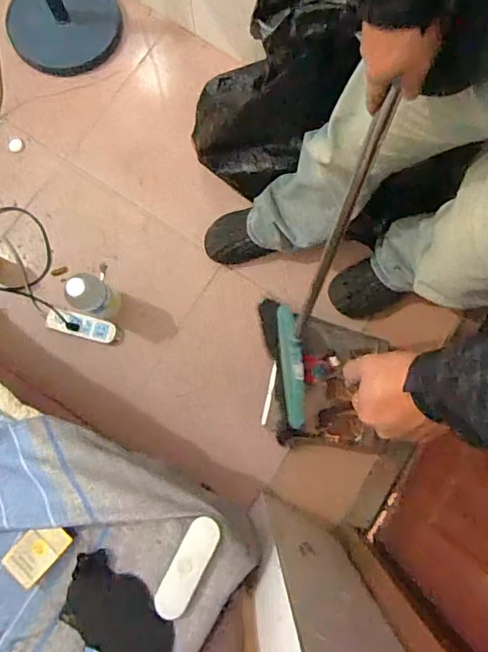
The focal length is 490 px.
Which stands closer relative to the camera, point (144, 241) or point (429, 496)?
point (429, 496)

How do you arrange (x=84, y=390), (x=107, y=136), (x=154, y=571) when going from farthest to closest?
(x=107, y=136) > (x=84, y=390) > (x=154, y=571)

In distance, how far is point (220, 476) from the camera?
3.597 ft

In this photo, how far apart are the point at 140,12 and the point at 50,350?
2.960 feet

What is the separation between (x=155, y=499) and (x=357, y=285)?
26.05 inches

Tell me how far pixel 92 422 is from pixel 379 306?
69.5 centimetres

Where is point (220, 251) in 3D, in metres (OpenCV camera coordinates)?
(-0.056, -0.178, 1.137)

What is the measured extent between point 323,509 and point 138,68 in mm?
1174

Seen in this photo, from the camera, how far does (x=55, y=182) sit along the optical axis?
117.6cm

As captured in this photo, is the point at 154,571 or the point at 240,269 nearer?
the point at 154,571

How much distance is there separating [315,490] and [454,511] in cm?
32.3

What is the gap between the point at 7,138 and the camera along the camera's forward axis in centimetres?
116.2

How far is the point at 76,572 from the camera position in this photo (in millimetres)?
716

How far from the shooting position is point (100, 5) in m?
1.194

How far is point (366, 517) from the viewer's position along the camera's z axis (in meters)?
1.128

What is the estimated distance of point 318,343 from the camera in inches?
44.34

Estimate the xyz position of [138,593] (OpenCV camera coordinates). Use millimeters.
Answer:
(-143, 361, 711)

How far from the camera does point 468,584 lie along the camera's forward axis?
32.11 inches

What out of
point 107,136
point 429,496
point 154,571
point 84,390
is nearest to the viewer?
point 154,571

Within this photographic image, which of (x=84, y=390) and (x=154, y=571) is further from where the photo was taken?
(x=84, y=390)

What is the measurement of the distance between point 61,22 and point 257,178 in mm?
646

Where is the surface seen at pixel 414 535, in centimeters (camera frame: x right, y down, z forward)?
(34.5, 41.8, 104.0)

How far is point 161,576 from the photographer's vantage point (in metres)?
0.714
